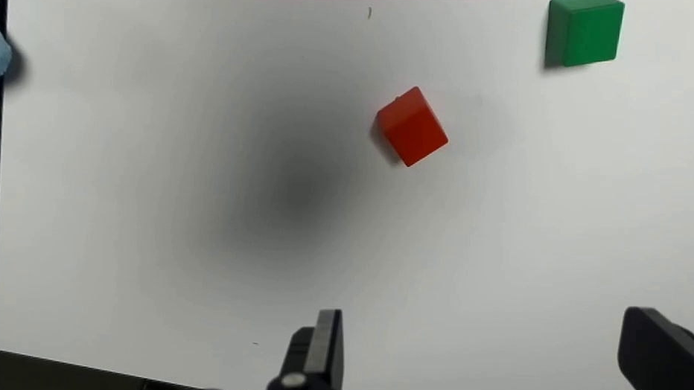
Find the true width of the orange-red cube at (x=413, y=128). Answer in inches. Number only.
2.0

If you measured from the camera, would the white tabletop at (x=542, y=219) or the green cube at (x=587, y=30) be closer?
green cube

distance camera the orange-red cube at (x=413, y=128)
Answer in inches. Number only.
19.7

